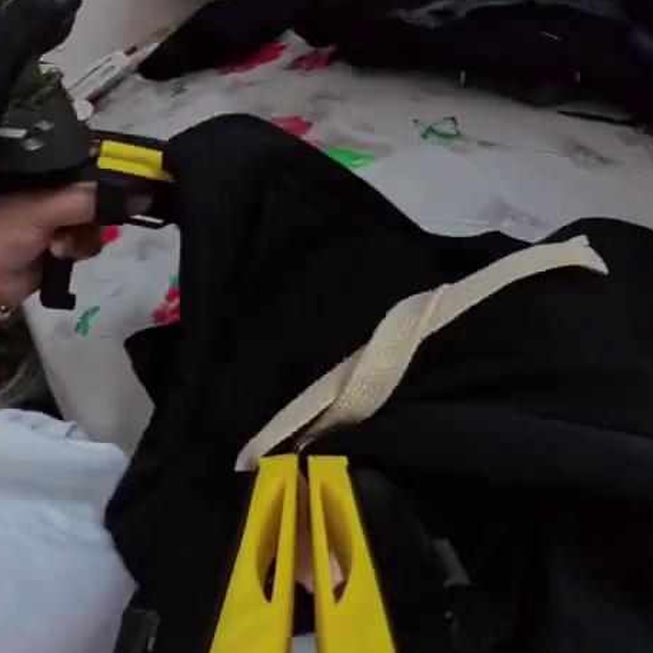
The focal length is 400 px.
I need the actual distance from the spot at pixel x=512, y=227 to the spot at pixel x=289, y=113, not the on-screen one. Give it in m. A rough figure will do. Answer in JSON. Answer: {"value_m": 0.31}
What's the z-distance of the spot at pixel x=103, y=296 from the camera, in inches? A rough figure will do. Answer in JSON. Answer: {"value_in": 16}
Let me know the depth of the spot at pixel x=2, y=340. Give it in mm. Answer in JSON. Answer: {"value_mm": 816}
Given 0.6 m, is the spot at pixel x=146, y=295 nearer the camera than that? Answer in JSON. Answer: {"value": true}
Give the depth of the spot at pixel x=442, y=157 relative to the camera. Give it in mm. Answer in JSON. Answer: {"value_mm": 372}
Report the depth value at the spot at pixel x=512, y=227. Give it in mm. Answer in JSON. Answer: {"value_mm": 310}
